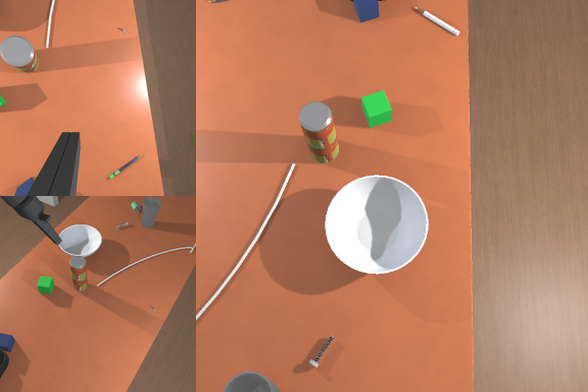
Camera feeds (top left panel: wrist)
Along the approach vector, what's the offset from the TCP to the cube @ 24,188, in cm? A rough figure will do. 19
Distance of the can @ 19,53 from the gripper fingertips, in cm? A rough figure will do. 23
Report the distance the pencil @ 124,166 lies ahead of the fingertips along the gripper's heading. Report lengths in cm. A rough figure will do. 29
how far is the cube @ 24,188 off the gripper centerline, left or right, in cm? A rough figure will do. left: 16
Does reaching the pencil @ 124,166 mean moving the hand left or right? right
